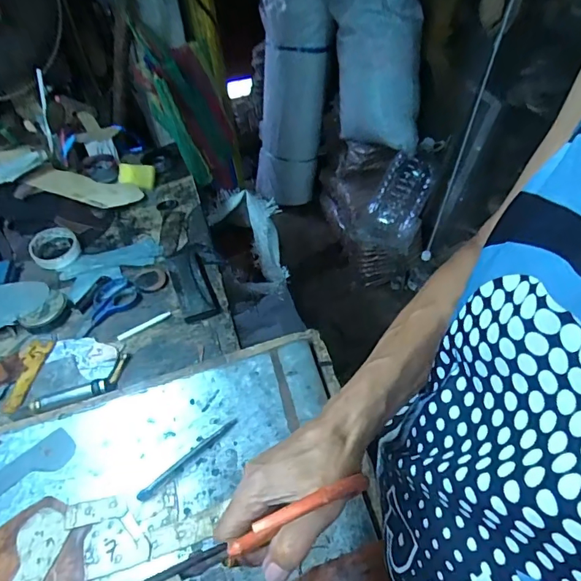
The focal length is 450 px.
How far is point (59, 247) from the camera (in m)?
0.841
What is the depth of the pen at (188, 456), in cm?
51.2
